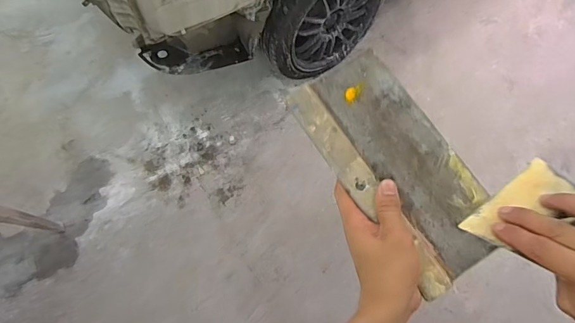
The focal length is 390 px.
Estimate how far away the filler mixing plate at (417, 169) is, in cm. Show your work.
Endpoints: (330, 71), (471, 266)
Actual size ≈ 25.0 cm
Size in the image = √((471 − 330)² + (266 − 71)²) = 241 px
Distance from the camera = focal length × actual size ÷ size in the image = 390 × 25.0 ÷ 241 = 40.5 cm
